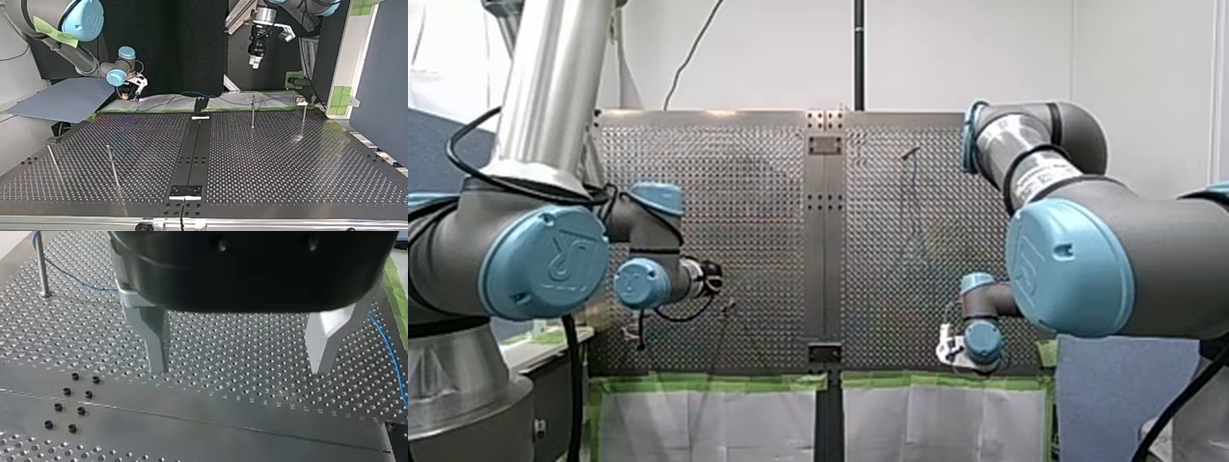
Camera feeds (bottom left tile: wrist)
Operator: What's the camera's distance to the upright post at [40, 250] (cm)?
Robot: 69.4 cm
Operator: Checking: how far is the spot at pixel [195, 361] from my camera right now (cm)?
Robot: 65.0 cm
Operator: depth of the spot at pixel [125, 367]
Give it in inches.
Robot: 24.4 in
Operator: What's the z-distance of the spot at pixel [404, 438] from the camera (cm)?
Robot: 56.5 cm
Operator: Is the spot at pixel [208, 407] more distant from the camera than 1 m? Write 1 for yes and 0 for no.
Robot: 0
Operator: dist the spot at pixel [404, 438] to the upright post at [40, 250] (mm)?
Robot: 633 mm
